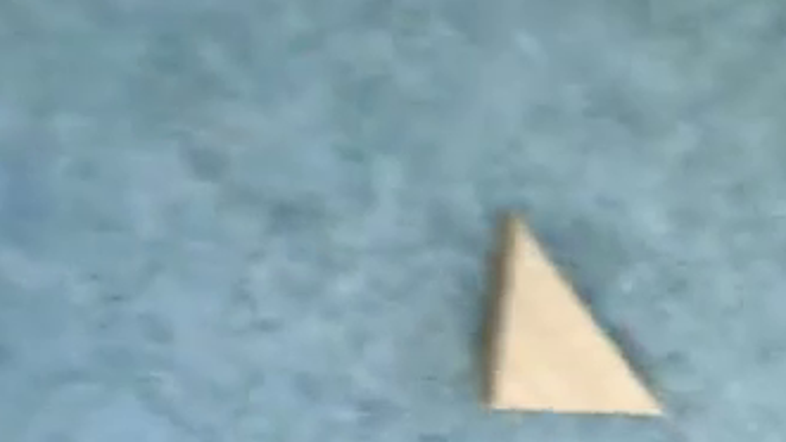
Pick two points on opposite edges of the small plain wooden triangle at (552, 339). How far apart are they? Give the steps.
Real span ~ 2.4 cm
Endpoints: (484, 390), (589, 312)
Apparent span = sqrt((589 - 484)**2 + (390 - 312)**2) = 131 px
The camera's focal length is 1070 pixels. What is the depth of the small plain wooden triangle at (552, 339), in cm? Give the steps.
Distance from the camera = focal length * real span / apparent span = 1070 * 2.4 / 131 = 19.6 cm
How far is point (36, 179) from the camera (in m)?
0.184
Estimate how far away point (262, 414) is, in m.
0.200
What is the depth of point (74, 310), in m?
0.191
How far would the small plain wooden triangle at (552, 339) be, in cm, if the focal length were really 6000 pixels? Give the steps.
Distance from the camera = focal length * real span / apparent span = 6000 * 2.4 / 131 = 109.9 cm
